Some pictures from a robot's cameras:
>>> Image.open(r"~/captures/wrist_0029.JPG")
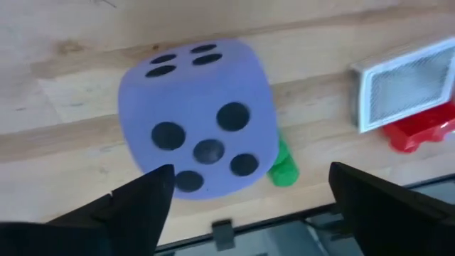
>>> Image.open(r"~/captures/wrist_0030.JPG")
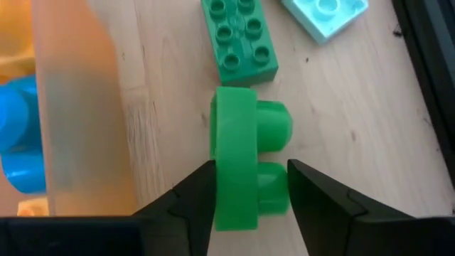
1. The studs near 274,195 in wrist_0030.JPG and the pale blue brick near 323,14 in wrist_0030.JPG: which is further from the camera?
The pale blue brick sits farther back.
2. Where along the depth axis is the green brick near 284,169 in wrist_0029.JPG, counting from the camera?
20.5 cm.
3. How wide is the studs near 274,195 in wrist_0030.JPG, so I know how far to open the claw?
It measures about 1.3 cm.
